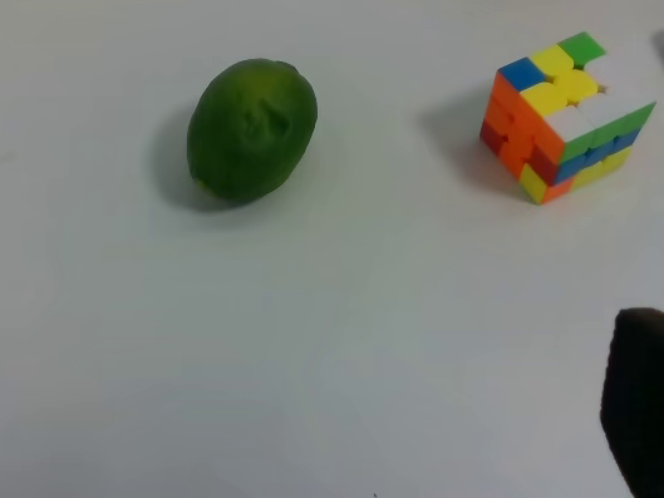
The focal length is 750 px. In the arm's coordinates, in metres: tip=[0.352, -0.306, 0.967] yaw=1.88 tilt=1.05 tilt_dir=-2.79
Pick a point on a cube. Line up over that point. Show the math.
Cube: pixel (564, 118)
Spot straight below the gripper: below the picture
Gap right in the picture ≈ 0.110 m
Gap up in the picture ≈ 0.166 m
Picture right, in the arm's axes = (cos(yaw), sin(yaw)) = (cos(1.88), sin(1.88)) = (-0.304, 0.953)
Picture up, in the arm's axes = (-sin(yaw), cos(yaw)) = (-0.953, -0.304)
Move = gap right · picture right + gap up · picture up = 0.110 · (-0.304, 0.953) + 0.166 · (-0.953, -0.304) = (-0.192, 0.054) m
New position = tip + move = (0.352, -0.306) + (-0.192, 0.054) = (0.160, -0.252) m
Distance to move = √((-0.192)² + 0.054²) = 0.199 m
Lined up before the move (within 0.02 m)? 0.199 ≥ 0.02, so no
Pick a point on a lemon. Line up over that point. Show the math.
Lemon: pixel (251, 129)
Spot straight below the gripper: below the picture
Gap right in the picture ≈ -0.016 m
Gap up in the picture ≈ 0.169 m
Picture right, in the arm's axes = (cos(yaw), sin(yaw)) = (cos(1.88), sin(1.88)) = (-0.304, 0.953)
Picture up, in the arm's axes = (-sin(yaw), cos(yaw)) = (-0.953, -0.304)
Move = gap right · picture right + gap up · picture up = -0.016 · (-0.304, 0.953) + 0.169 · (-0.953, -0.304) = (-0.156, -0.067) m
New position = tip + move = (0.352, -0.306) + (-0.156, -0.067) = (0.196, -0.373) m
Distance to move = √((-0.156)² + (-0.067)²) = 0.170 m
Lined up before the move (within 0.02 m)? 0.170 ≥ 0.02, so no
